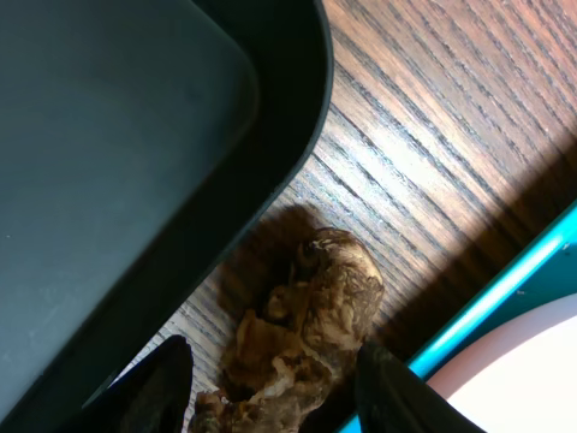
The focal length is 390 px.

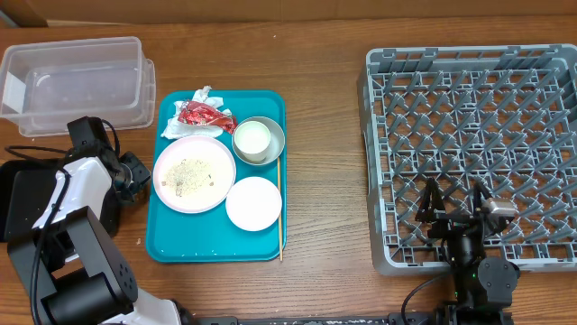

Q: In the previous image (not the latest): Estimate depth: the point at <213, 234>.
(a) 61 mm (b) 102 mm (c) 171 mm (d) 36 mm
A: (b)
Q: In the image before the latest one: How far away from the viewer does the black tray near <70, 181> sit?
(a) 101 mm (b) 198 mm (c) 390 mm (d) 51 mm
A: (a)
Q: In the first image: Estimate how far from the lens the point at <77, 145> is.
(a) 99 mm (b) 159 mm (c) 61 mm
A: (a)
